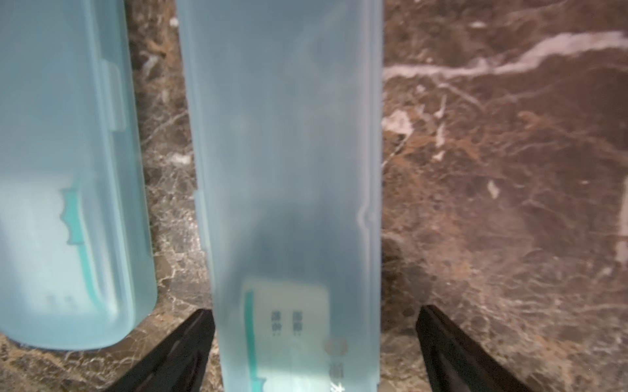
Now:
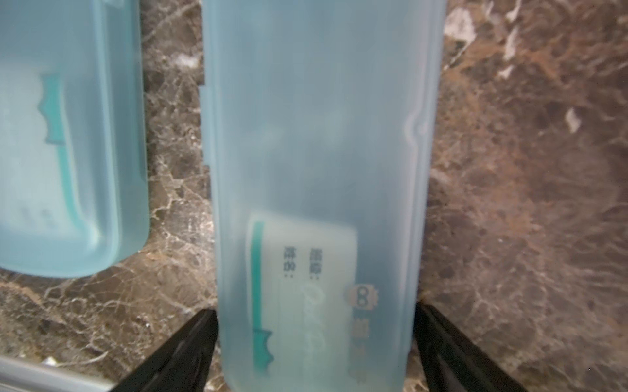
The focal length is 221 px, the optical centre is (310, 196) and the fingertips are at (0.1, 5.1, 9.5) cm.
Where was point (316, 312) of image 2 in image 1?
[301, 360]
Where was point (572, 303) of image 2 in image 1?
[509, 327]
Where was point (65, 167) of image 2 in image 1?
[85, 260]
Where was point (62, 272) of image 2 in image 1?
[85, 344]
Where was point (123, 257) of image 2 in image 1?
[137, 323]
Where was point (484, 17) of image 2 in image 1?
[418, 116]
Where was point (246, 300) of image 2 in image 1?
[243, 353]
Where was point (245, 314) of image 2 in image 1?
[243, 365]
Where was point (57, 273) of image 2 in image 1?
[82, 345]
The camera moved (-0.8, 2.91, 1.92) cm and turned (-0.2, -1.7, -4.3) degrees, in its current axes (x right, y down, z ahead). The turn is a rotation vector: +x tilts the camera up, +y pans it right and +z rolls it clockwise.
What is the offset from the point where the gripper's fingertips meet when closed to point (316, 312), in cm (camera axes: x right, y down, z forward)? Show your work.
Same point in image 1: (301, 360)
Lens distortion: small, but non-square pixels can throw off triangulation
Estimated depth ≈ 8.8 cm
Right of the camera ≈ 0.2 cm
Down from the camera ≈ 4.3 cm
From the fingertips = (right, down, depth) - fingertips = (0.2, 4.3, 8.8) - (0.1, 5.1, 9.5) = (0.1, -0.8, -0.7) cm
Between the fingers? yes
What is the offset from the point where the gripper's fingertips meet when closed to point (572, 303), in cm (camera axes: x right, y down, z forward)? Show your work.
Same point in image 1: (509, 327)
Lens distortion: small
With the camera's turn undone = (509, 327) rotated by (0.2, 1.7, 4.3) degrees = (510, 345)
Parallax in x = 510 - 572 = -62 px
Pixels from centre = 510 - 310 = 200 px
Depth = (focal length · move right - pixels from centre · move ahead) / parallax = (221 · (-0.8) - 200 · 1.92) / (-62) = (-176.8 - 384) / (-62) = -560.8 / (-62) = 9.0 cm
Right of the camera ≈ 10.7 cm
Down from the camera ≈ 4.1 cm
From the fingertips = (right, down, depth) - fingertips = (10.7, 4.1, 9.0) - (0.1, 5.1, 9.5) = (10.6, -1.0, -0.5) cm
Between the fingers? no
